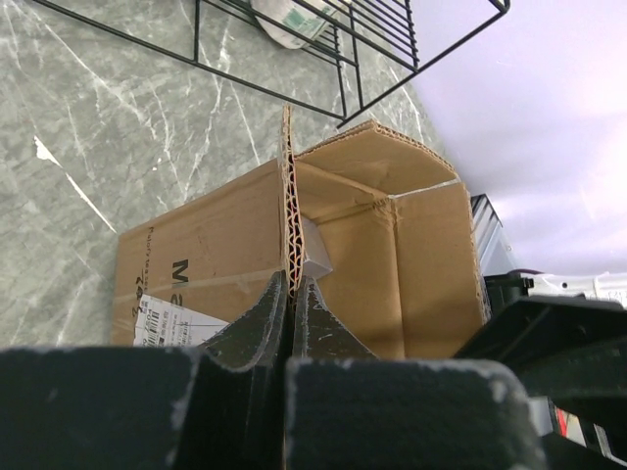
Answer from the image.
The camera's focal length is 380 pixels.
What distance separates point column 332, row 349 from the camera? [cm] 7.9cm
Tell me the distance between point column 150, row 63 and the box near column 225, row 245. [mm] 303mm
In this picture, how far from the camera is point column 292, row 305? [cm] 12.3cm
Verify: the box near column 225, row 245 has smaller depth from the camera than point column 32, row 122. yes
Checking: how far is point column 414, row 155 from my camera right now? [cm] 21.2cm
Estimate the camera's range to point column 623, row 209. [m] 0.695m
